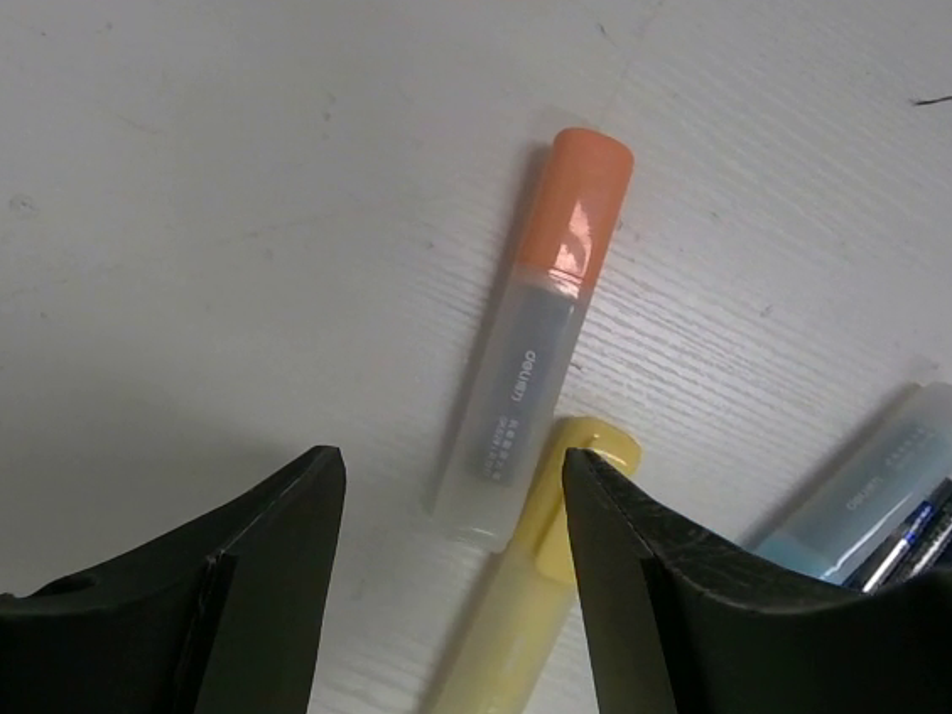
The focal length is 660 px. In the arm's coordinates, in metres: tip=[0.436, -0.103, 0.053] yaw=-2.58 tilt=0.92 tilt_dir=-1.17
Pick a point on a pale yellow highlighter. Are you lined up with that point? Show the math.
Pale yellow highlighter: pixel (524, 633)
Going straight down, the gripper lands at: (430, 449)
Error right in the picture ≈ 0.025 m
Error up in the picture ≈ -0.051 m
Picture right, in the arm's axes = (cos(yaw), sin(yaw)) = (cos(-2.58), sin(-2.58)) = (-0.846, -0.533)
Picture up, in the arm's axes = (-sin(yaw), cos(yaw)) = (0.533, -0.846)
Move = error right × picture right + error up × picture up = 0.025 × (-0.846, -0.533) + (-0.051) × (0.533, -0.846) = (-0.048, 0.030) m
New position = tip + move = (0.436, -0.103) + (-0.048, 0.030) = (0.388, -0.073) m
Distance to move = √((-0.048)² + 0.030²) = 0.057 m
Lined up (within 0.02 m)? 0.057 ≥ 0.02, so no
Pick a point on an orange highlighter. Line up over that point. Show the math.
Orange highlighter: pixel (547, 321)
Going straight down, the gripper lands at: (430, 449)
Error right in the picture ≈ 0.030 m
Error up in the picture ≈ 0.034 m
Picture right, in the arm's axes = (cos(yaw), sin(yaw)) = (cos(-2.58), sin(-2.58)) = (-0.846, -0.533)
Picture up, in the arm's axes = (-sin(yaw), cos(yaw)) = (0.533, -0.846)
Move = error right × picture right + error up × picture up = 0.030 × (-0.846, -0.533) + 0.034 × (0.533, -0.846) = (-0.007, -0.045) m
New position = tip + move = (0.436, -0.103) + (-0.007, -0.045) = (0.429, -0.148) m
Distance to move = √((-0.007)² + (-0.045)²) = 0.046 m
Lined up before the move (within 0.02 m)? 0.046 ≥ 0.02, so no
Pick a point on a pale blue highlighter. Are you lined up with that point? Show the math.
Pale blue highlighter: pixel (885, 473)
Going straight down, the gripper lands at: (430, 449)
Error right in the picture ≈ 0.137 m
Error up in the picture ≈ -0.009 m
Picture right, in the arm's axes = (cos(yaw), sin(yaw)) = (cos(-2.58), sin(-2.58)) = (-0.846, -0.533)
Picture up, in the arm's axes = (-sin(yaw), cos(yaw)) = (0.533, -0.846)
Move = error right × picture right + error up × picture up = 0.137 × (-0.846, -0.533) + (-0.009) × (0.533, -0.846) = (-0.121, -0.065) m
New position = tip + move = (0.436, -0.103) + (-0.121, -0.065) = (0.315, -0.168) m
Distance to move = √((-0.121)² + (-0.065)²) = 0.137 m
Lined up (within 0.02 m)? 0.137 ≥ 0.02, so no
